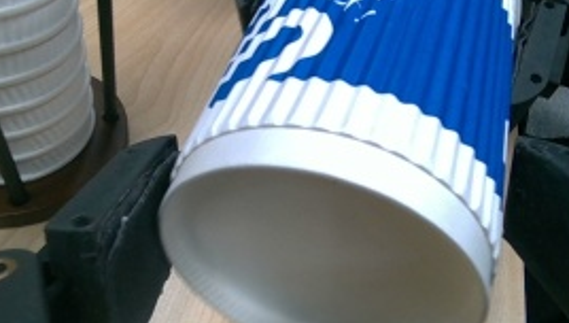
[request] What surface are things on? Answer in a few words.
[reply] A light wooden tabletop
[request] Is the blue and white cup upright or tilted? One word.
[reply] Tilted
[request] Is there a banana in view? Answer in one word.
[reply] No
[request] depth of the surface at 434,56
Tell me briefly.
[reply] I'd say 7.0 cm.
